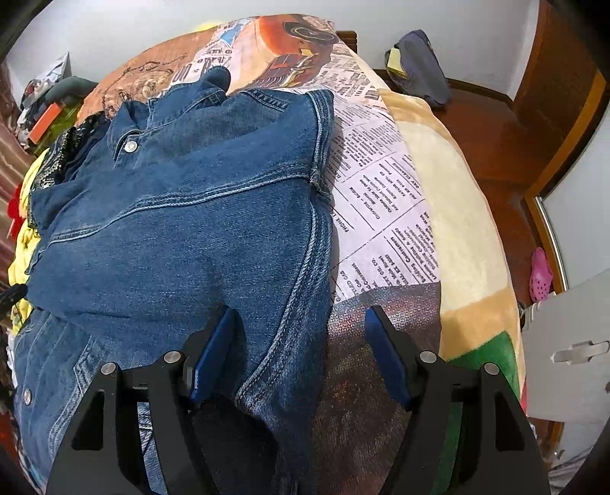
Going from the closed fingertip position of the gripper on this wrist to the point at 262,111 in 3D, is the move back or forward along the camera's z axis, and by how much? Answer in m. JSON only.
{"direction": "forward", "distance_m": 0.050}

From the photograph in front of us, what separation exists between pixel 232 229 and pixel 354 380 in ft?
0.338

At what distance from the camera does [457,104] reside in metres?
0.966

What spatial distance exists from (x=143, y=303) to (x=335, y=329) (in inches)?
4.27

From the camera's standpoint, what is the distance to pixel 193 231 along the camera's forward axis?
127mm

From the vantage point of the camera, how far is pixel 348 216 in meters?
0.145

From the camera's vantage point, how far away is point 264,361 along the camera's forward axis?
0.099 m

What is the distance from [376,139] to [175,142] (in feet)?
0.607

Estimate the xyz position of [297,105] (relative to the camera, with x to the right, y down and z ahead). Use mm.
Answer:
(0, -118, 164)

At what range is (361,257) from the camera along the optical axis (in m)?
0.131

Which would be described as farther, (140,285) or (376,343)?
(140,285)

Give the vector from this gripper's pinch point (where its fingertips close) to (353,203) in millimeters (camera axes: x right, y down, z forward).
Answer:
(35, -68, 19)

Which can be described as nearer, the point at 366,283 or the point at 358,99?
the point at 366,283

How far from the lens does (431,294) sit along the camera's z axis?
11.7 centimetres

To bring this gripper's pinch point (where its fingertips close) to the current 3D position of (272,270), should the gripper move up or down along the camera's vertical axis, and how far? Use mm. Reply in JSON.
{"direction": "up", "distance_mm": 27}

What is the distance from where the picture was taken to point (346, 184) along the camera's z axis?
156 millimetres

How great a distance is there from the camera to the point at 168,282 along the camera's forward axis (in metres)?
0.116

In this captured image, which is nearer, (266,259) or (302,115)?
(266,259)

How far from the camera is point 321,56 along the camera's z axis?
344mm

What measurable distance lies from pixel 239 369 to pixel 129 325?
0.246 ft

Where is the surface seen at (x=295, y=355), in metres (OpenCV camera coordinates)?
(-0.001, 0.048, 0.101)

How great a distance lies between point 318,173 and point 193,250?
0.287ft

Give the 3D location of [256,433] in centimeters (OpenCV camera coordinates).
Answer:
(-1.8, 8.2, 8.2)

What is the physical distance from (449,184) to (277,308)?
164mm

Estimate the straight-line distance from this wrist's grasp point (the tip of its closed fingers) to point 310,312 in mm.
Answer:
20

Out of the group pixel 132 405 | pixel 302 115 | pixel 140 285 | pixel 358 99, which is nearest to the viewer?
pixel 132 405

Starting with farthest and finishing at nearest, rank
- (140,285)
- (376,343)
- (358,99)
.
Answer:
(358,99) > (140,285) > (376,343)
